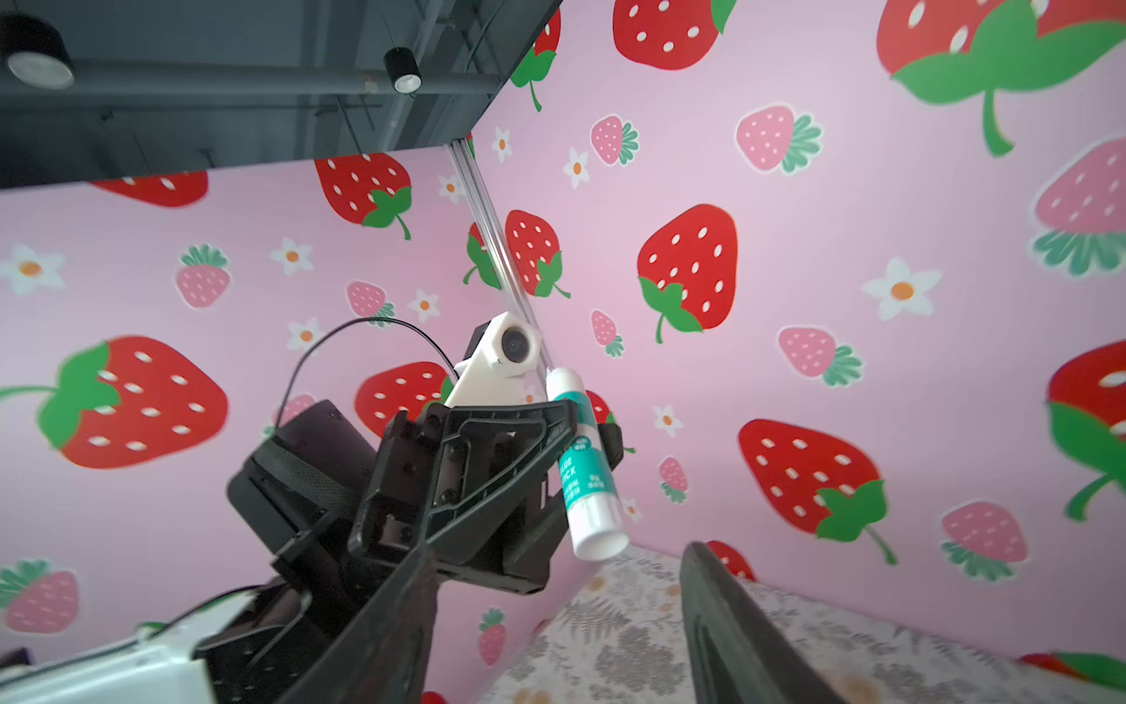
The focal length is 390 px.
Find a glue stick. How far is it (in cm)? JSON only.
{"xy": [600, 538], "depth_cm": 12.8}
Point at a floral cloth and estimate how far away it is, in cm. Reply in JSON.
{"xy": [607, 653], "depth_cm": 66.9}
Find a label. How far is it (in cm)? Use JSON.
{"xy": [584, 467], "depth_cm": 14.7}
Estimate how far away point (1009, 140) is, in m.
0.334
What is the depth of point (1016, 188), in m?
0.340
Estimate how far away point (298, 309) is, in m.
0.689
